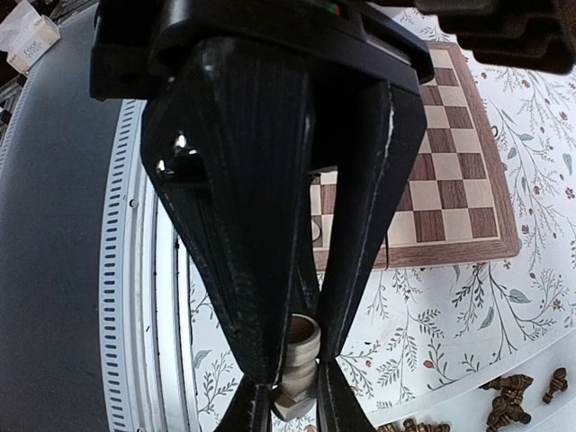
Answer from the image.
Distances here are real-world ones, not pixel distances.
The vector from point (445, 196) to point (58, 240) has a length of 489 mm.
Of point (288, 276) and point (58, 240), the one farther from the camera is point (58, 240).
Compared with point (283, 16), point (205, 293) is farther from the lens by 254 mm.
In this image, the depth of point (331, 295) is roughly 80 mm.
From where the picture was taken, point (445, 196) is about 274 mm away.
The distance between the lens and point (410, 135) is 74 mm.
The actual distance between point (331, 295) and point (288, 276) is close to 22 mm.
